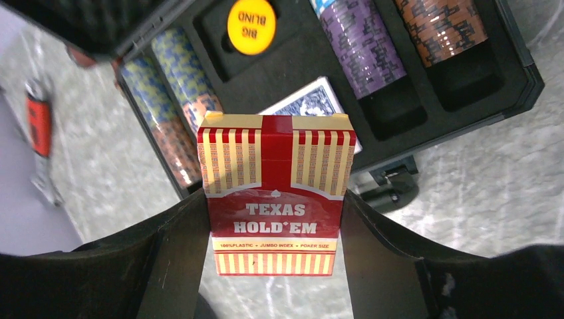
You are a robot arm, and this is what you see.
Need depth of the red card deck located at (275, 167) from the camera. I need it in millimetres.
121 millimetres
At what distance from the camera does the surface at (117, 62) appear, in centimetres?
30.9 centimetres
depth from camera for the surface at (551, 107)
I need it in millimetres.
223 millimetres
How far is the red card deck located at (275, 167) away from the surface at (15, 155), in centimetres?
64.8 centimetres
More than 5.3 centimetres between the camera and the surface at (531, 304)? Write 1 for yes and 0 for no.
0
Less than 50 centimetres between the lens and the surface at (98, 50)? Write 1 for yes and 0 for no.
1
